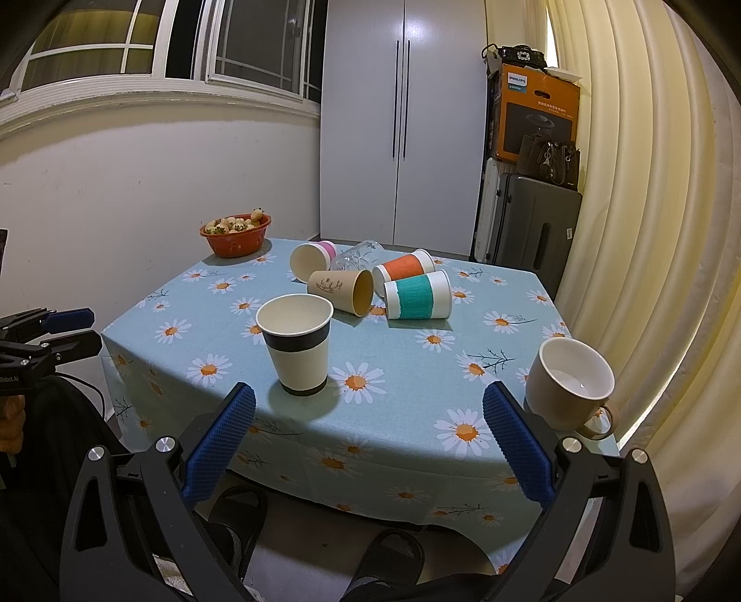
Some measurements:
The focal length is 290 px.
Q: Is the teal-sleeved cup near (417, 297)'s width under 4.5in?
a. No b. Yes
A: b
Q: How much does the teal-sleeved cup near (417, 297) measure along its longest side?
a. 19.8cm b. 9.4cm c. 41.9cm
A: b
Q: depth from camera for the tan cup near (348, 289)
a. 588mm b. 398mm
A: b
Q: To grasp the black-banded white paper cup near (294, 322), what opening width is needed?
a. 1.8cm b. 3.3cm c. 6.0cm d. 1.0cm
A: c
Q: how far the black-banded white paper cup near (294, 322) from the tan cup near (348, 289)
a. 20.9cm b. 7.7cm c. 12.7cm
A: c
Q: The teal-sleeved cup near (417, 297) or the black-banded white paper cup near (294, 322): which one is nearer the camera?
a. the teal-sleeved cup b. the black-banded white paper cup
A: b
